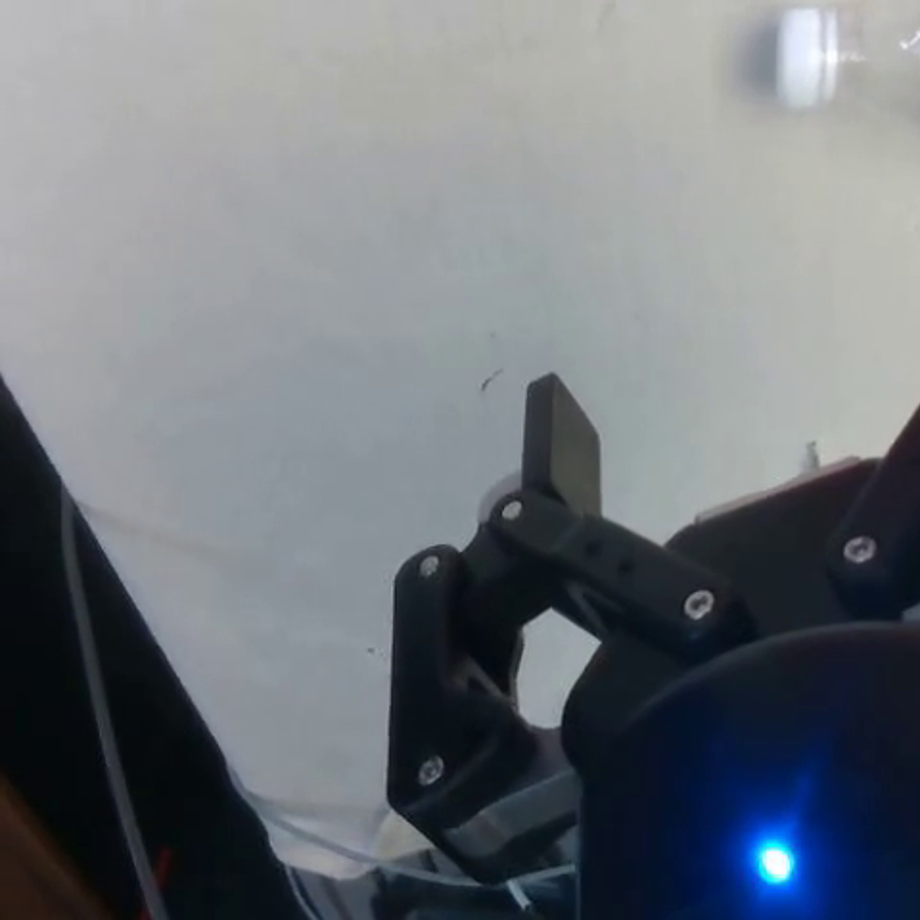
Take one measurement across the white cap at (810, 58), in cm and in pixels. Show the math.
Actual span ≈ 2.0 cm
Opposite edges: (777, 58), (838, 58)
Span in pixels = 838 − 777 = 61 px
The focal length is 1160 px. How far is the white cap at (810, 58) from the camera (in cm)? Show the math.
Distance from the camera = focal length × actual span / span in pixels = 1160 × 2.0 / 61 = 38.0 cm
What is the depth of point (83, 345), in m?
0.54
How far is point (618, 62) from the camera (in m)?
0.43
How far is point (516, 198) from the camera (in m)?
0.47
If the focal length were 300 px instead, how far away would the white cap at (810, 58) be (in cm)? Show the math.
Distance from the camera = focal length × actual span / span in pixels = 300 × 2.0 / 61 = 9.8 cm
